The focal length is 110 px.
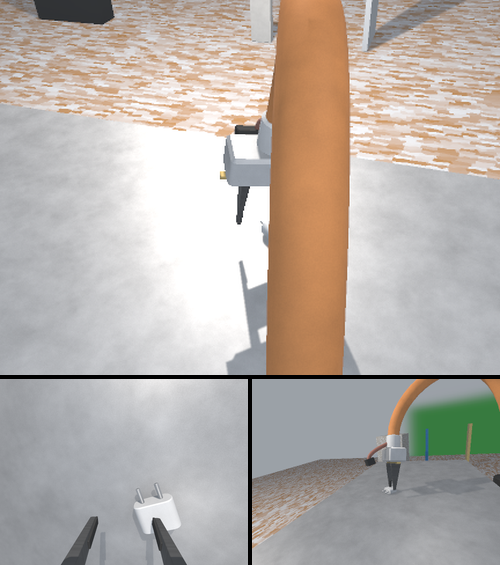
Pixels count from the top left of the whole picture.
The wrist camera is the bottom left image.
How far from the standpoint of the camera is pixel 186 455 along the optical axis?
0.108 m

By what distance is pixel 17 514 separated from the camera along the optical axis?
0.169 meters

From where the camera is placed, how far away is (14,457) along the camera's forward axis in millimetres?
148

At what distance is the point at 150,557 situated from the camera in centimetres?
14.0

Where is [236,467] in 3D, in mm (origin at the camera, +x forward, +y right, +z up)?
(103, 102, 4)

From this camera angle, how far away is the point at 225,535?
117 mm

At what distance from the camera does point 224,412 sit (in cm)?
9.6

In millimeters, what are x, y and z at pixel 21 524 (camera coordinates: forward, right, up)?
(172, -158, -81)

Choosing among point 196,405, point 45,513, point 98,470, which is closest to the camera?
point 196,405

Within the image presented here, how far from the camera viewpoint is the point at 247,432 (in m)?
0.096

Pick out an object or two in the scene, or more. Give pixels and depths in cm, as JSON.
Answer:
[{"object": "plug", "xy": [156, 510], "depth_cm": 10.5}]

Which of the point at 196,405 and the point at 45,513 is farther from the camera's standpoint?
the point at 45,513

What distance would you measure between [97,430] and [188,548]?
0.165m

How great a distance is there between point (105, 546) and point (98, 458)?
11.7cm

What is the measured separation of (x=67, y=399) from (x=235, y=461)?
0.576ft

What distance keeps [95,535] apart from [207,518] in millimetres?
133

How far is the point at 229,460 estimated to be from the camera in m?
0.102
